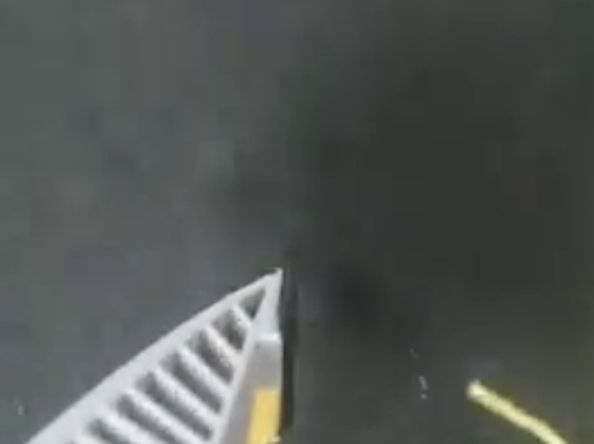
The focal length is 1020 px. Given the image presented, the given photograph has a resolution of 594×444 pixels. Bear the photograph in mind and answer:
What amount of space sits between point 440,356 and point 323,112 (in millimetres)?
39

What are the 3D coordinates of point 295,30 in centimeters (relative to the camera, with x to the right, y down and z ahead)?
(0.0, -2.6, 14.1)

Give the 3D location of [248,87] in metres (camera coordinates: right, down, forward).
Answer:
(-0.007, -0.019, 0.144)

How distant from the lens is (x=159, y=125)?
147 millimetres

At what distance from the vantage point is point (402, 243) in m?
0.145

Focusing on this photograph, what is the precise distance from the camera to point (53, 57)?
0.149 m

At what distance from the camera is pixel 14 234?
0.504ft

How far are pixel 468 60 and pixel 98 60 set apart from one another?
0.052m

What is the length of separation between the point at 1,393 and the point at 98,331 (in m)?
0.018

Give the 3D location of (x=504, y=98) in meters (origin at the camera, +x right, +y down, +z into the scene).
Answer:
(0.029, -0.017, 0.139)

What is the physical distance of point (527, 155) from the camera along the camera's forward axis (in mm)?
139

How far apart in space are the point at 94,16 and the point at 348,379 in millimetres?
62

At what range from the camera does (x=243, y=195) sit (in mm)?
146

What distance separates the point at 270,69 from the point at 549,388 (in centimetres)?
6.0

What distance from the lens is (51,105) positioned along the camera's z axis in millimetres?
150

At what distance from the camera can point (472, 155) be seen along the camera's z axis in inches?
5.58

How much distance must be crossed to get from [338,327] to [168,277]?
0.025 metres

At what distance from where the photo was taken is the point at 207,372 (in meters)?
0.113
